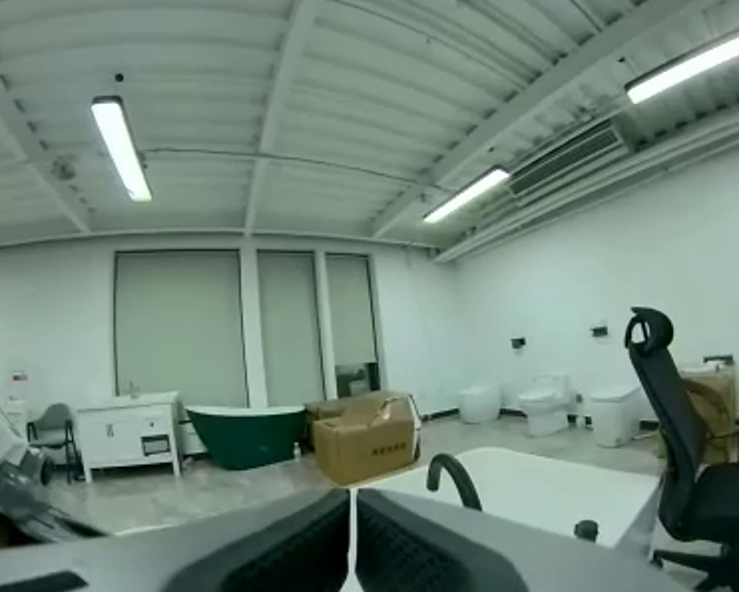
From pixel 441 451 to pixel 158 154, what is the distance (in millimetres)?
3824

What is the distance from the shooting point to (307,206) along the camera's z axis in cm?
353.9

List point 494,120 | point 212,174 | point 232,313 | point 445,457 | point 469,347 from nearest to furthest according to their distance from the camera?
point 445,457
point 494,120
point 212,174
point 232,313
point 469,347

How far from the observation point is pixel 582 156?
241.7 centimetres

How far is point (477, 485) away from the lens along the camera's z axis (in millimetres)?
1043

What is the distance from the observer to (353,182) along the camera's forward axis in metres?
3.187

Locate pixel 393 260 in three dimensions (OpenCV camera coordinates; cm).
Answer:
(35.7, -53.7, 450.6)

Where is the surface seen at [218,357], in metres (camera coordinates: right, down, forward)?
(-1.816, 0.708, 3.293)

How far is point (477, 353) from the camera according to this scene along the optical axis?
4392 mm

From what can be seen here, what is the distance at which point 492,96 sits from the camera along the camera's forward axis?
84.46 inches

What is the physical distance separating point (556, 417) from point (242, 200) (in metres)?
4.169

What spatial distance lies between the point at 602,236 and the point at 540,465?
3004 millimetres

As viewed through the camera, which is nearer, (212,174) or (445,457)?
(445,457)

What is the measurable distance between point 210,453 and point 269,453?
32.11 inches

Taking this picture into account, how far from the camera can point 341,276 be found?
424.4 cm

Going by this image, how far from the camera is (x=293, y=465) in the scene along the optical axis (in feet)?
8.518

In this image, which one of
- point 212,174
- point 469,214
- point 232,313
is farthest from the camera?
point 469,214

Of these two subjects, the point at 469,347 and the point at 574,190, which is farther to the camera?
the point at 469,347

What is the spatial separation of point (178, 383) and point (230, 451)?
114.2 centimetres

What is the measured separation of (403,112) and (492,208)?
2.027 m

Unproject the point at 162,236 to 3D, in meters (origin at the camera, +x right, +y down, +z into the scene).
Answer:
(-2.501, -0.798, 3.230)

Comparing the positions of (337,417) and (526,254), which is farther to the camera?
(526,254)

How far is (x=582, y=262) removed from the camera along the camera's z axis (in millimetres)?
3059
